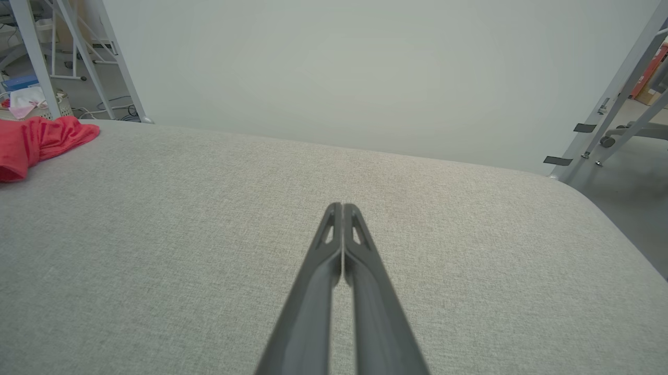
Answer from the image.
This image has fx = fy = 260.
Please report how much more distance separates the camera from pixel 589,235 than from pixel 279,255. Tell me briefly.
Something like 66 mm.
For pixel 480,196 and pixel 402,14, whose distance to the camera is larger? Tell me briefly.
It's pixel 402,14.
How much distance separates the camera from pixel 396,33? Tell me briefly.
Depth: 530 mm.
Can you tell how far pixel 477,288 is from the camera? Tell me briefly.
Roughly 243 mm.
